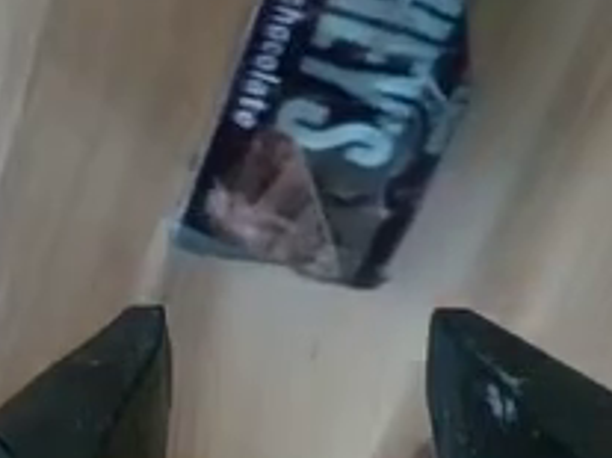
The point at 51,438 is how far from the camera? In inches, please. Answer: That's 2.8 inches.
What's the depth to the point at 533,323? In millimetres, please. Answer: Estimated at 143 millimetres.
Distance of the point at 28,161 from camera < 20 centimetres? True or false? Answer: True
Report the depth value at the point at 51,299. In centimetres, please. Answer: Looks like 14.1 centimetres.
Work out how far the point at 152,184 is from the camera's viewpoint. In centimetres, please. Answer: The point at 152,184 sits about 13.3 centimetres away.
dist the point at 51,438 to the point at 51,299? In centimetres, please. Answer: About 7.2 centimetres, straight-line.
